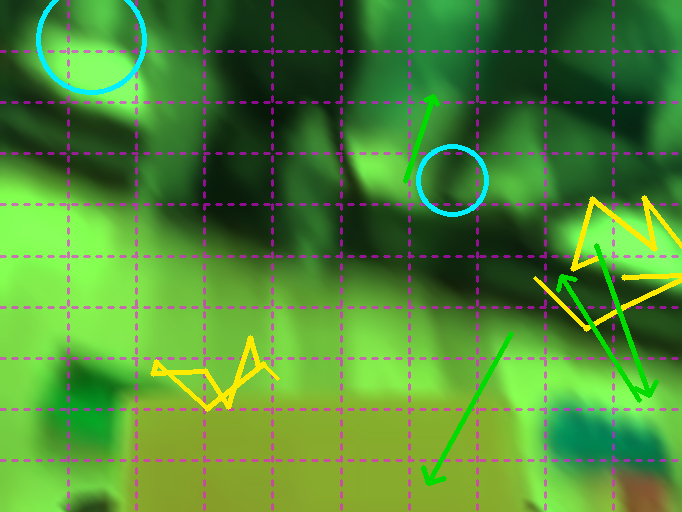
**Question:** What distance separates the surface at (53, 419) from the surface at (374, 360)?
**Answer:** 217 millimeters.

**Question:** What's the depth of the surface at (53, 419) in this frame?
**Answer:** 505 millimeters.

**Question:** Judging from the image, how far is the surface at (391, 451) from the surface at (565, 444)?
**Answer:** 580 millimeters.

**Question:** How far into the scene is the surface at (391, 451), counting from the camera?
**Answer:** 87 millimeters.

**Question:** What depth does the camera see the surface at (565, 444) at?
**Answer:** 646 millimeters.

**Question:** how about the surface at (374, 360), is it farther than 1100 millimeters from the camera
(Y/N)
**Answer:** N.

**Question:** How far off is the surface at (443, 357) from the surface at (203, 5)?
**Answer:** 251 millimeters.

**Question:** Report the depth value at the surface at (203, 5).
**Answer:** 659 millimeters.

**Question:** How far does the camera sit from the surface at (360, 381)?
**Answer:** 641 millimeters.

